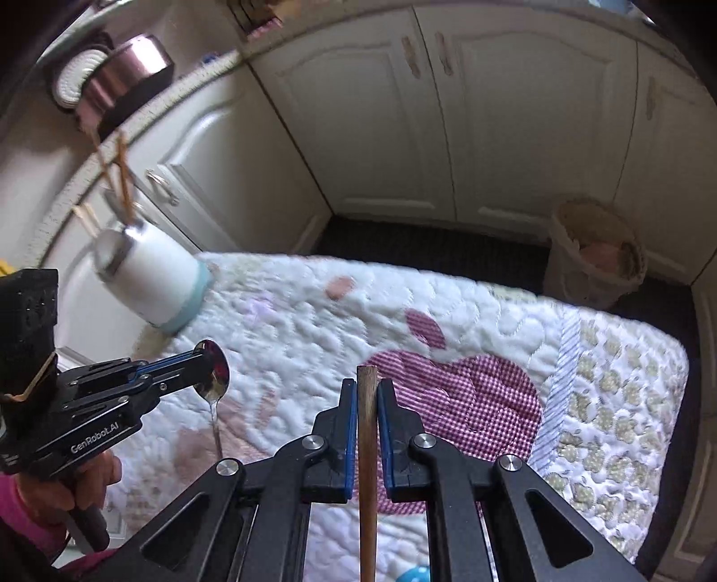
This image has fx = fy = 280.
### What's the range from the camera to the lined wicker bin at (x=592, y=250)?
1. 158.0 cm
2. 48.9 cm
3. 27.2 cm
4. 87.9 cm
2

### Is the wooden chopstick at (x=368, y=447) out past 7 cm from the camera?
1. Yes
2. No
1

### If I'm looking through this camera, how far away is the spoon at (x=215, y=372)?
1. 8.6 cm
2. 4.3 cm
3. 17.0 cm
3

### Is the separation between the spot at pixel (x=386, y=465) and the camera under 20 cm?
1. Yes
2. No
1

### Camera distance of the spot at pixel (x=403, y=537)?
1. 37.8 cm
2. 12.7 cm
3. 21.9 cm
2

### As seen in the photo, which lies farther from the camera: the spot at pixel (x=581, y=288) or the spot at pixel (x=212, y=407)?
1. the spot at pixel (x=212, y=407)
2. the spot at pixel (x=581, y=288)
2

